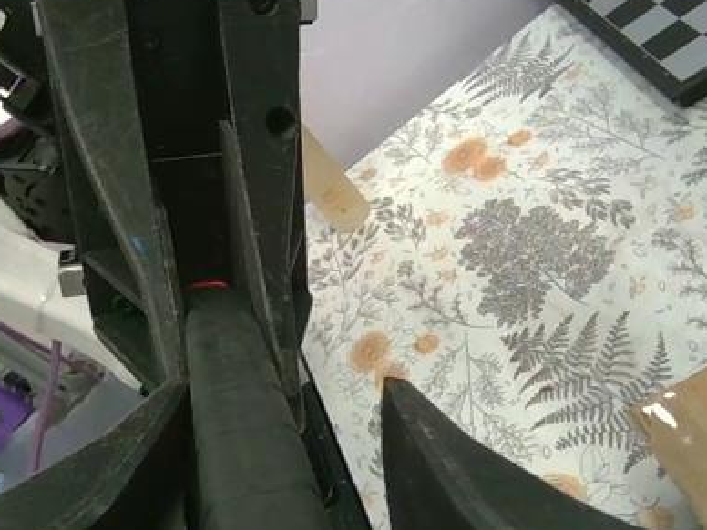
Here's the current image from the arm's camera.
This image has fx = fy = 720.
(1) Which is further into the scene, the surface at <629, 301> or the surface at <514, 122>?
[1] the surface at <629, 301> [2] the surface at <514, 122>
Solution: 2
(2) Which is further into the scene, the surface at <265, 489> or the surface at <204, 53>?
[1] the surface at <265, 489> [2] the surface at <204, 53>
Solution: 2
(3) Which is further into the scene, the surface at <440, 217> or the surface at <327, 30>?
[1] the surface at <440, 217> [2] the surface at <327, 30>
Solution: 2
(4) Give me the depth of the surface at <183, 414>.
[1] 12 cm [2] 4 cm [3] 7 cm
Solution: 1
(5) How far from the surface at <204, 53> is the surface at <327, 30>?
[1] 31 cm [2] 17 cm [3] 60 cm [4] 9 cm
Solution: 3
